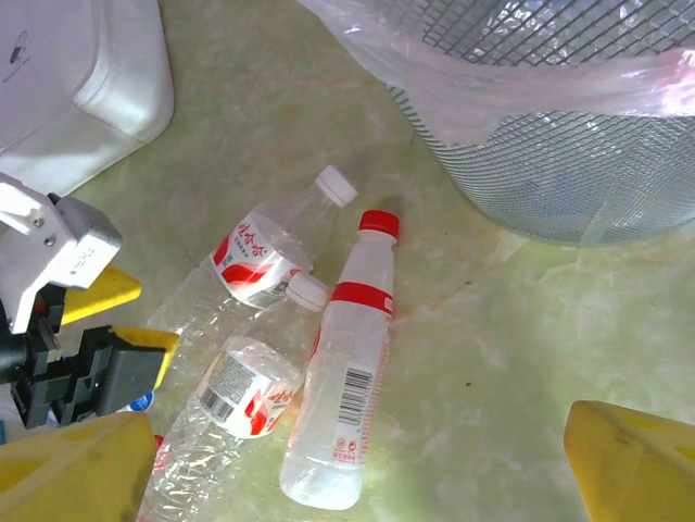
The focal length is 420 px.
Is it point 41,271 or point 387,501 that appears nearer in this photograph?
point 41,271

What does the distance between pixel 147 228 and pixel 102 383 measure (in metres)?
0.237

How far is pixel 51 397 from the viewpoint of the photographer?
0.807 ft

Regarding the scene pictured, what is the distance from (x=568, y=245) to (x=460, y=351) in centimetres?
10.4

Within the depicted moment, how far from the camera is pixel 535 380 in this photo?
0.916 ft

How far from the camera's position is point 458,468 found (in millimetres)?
288

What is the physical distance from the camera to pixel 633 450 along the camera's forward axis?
72mm

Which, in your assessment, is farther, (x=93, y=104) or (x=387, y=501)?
(x=93, y=104)

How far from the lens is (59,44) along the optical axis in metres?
0.428

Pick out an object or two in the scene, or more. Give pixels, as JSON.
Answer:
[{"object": "thin pinkish bag", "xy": [521, 82]}]

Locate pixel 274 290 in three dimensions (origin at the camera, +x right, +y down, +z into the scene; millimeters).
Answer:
(-60, 23, 331)

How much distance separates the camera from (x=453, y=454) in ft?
0.955

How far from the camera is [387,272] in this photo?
0.309 m

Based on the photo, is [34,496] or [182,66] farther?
[182,66]

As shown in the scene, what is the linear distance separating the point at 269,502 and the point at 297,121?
33.5 cm

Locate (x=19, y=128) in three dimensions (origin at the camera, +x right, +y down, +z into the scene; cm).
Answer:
(-34.1, -13.7, 43.1)

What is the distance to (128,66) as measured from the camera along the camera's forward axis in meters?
0.423

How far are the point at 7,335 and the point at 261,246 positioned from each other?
0.158 meters
